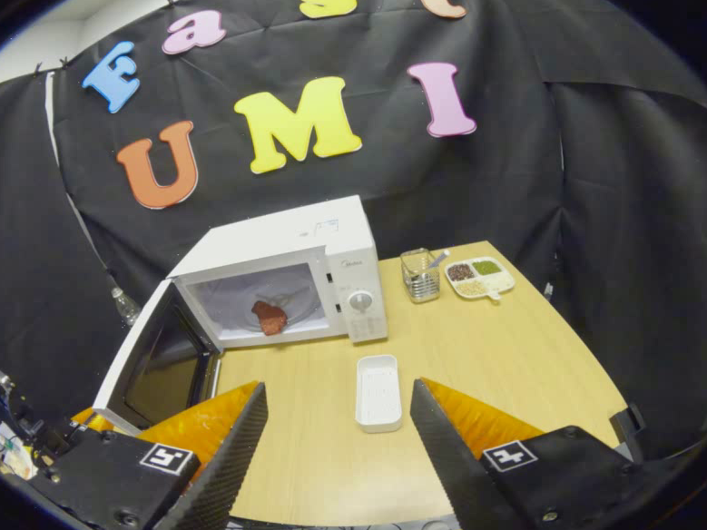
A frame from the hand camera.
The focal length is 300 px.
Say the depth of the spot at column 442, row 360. approx. 516 mm
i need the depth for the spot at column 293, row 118 approx. 791 mm
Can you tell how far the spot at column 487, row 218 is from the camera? approx. 943 mm
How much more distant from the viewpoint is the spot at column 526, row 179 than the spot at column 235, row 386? approx. 326 mm
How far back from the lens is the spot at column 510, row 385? approx. 417 mm
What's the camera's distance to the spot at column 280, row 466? approx. 356 mm
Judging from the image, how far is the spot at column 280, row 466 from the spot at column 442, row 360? approx. 371 mm
